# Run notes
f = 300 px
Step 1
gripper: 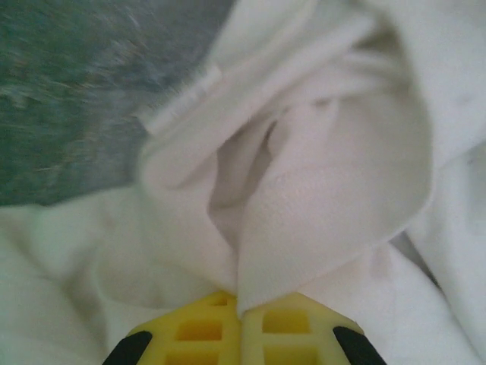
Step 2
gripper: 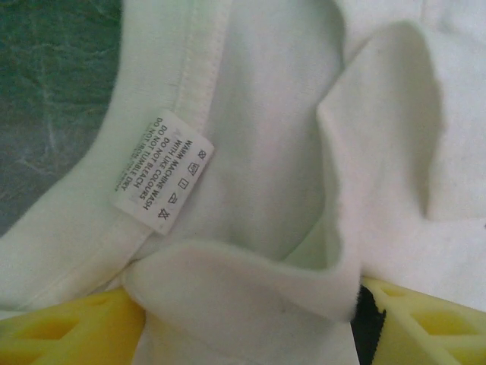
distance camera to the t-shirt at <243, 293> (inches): 4
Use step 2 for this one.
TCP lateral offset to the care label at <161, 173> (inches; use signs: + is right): -1
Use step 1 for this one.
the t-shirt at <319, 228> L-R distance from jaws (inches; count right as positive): 1
